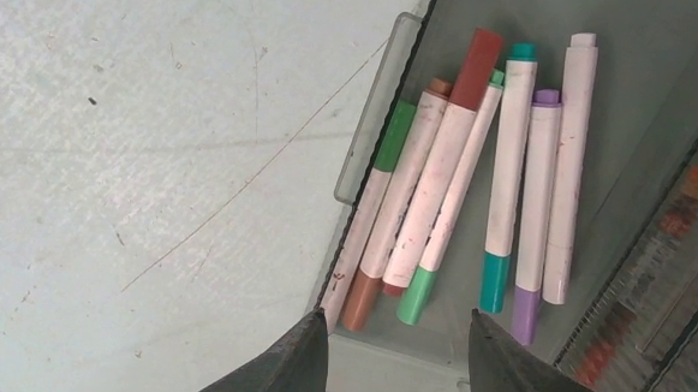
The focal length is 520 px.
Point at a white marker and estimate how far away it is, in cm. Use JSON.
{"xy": [580, 54], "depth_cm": 21.4}
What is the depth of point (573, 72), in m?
0.218
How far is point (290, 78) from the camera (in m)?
0.224
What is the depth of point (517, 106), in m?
0.219
